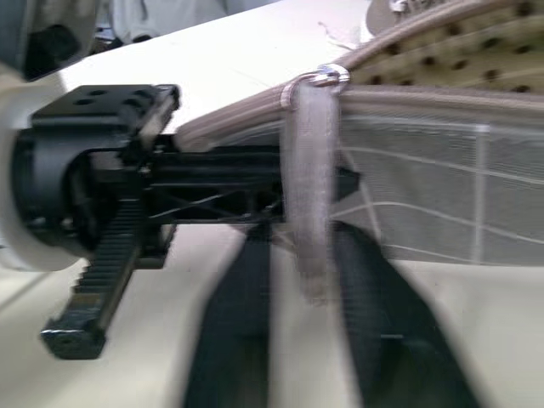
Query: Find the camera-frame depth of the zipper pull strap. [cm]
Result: 8.7
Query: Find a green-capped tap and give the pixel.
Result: can't see any green-capped tap
